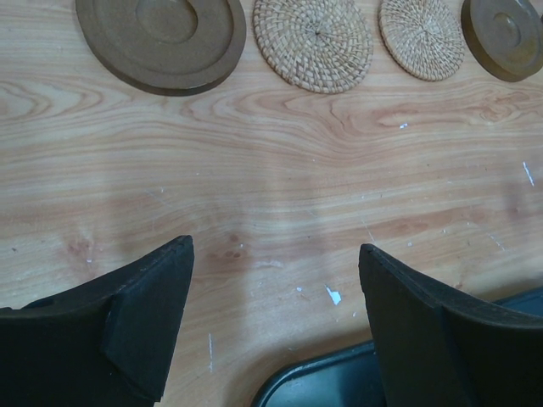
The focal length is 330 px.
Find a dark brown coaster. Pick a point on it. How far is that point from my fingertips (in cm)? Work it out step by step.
Where the fingertips would meet: pixel (275, 247), depth: about 14.9 cm
Dark brown coaster: pixel (168, 47), depth: about 22.2 cm
Ahead = object depth - fingertip depth = 22.2 - 14.9 = 7.3 cm
Right of the fingertips: about -7.2 cm
Down from the fingertips: about -12.6 cm
Total distance = sqrt(ahead^2 + right^2 + down^2) = sqrt(7.3^2 + (-7.2)^2 + (-12.6)^2) = 16.2 cm
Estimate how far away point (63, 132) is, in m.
0.20
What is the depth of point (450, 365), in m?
0.07
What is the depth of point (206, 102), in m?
0.23
